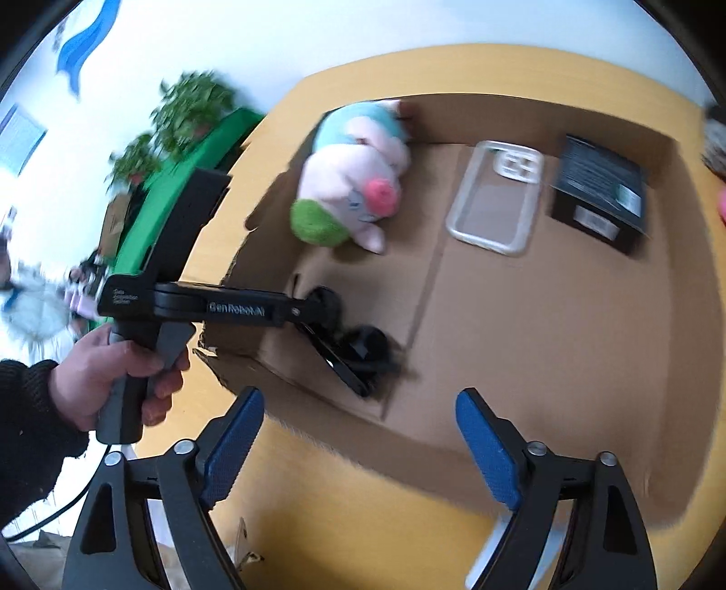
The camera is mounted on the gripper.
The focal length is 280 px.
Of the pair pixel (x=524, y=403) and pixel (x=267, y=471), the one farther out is pixel (x=267, y=471).
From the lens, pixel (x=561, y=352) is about 16.9 cm away.
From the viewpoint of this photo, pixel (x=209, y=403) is 30.7 cm away.
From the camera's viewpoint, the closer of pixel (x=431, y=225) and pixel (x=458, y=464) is pixel (x=458, y=464).
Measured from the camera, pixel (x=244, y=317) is 15.8 cm away.
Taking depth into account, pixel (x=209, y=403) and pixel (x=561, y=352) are 38.1 cm apart.
